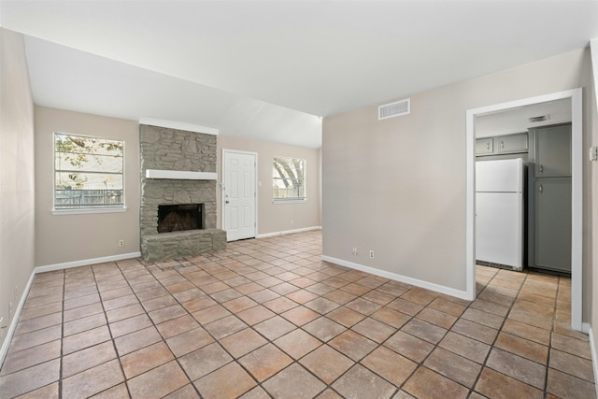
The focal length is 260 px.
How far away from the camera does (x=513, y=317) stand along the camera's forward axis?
2469 millimetres

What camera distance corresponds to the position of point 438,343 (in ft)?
6.75

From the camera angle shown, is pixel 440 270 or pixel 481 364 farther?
pixel 440 270

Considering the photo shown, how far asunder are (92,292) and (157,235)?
161 cm

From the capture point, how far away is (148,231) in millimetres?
4746

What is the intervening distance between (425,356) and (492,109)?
2.46m

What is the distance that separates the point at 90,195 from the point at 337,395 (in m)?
4.88

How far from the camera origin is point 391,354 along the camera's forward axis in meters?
1.93

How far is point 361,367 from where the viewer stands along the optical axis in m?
1.79

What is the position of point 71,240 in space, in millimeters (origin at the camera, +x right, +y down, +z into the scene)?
(-3639, 658, 4141)

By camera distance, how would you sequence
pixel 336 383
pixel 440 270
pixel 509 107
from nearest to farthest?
1. pixel 336 383
2. pixel 509 107
3. pixel 440 270

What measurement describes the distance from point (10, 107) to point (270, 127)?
172 inches

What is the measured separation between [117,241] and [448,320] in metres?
5.09

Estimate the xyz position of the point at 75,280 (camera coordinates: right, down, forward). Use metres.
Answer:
(-3.06, 1.11, 3.54)

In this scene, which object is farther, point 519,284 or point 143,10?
point 519,284

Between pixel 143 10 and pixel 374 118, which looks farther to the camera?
pixel 374 118

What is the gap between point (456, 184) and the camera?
115 inches

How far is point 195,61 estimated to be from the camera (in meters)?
2.48

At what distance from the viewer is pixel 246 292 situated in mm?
3113

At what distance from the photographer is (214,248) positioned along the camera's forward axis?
201 inches

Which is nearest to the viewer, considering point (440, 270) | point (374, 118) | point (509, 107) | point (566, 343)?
point (566, 343)

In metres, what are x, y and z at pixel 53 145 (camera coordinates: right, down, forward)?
(-3.82, -0.84, 4.03)

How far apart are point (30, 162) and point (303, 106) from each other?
3719mm
